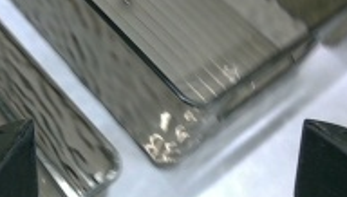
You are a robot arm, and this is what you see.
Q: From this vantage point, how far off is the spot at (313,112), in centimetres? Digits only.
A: 29.6
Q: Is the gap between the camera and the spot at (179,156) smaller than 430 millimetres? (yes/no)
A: Yes
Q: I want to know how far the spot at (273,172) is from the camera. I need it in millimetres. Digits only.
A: 260
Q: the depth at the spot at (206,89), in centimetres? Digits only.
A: 28.3
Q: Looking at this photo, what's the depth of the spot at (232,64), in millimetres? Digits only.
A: 303
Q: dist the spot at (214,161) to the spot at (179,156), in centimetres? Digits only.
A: 2.9
